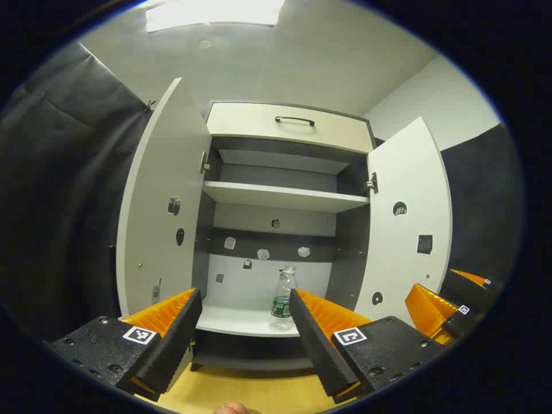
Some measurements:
Depth to the cabinet at (282,230), please. Report lengths in centimeters. Roughly is fine. Tell me briefly.
Answer:
Roughly 69 centimeters from the viewpoint.
The drawer at (288,126) — depth? Report lengths in centimeters. Roughly is fine. Answer in a sentence.
Answer:
I'd estimate 49 centimeters.
what depth is point (335,94) at
Report lengths in centimeters. Roughly is fine. Answer in a sentence.
Answer:
It's roughly 155 centimeters from the lens.
Could you estimate how far point (107,234) is from the camera? Report lengths in centimeters. Roughly is fine. Tell me briefly.
Answer:
Close to 50 centimeters.
Depth order question: does point (306,223) come after point (230,141) going away from the camera?
Answer:
yes
What depth would a depth sensor at the camera report for point (218,319)? Report lengths in centimeters. Roughly is fine. Tell me briefly.
Answer:
Looks like 44 centimeters.
